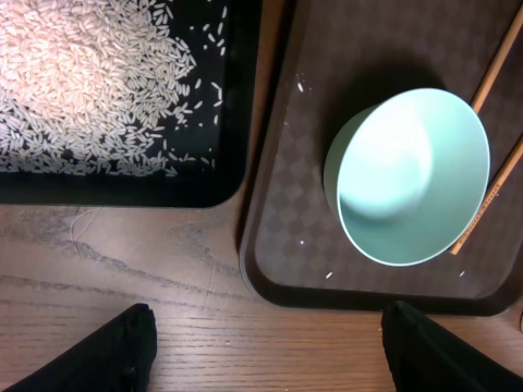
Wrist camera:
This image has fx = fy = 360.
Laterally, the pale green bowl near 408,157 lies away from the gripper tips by 10.9 cm right.
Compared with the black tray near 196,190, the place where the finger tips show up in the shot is lower.
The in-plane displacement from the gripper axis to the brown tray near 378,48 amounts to 7.9 cm right and 5.7 cm up.
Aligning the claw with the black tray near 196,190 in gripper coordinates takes 4.3 cm left and 2.2 cm down.
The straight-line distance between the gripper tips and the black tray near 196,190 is 14.0 cm.
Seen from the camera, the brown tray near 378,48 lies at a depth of 24.7 cm.
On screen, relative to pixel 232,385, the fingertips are higher.
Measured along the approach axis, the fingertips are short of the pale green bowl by 18.7 cm.
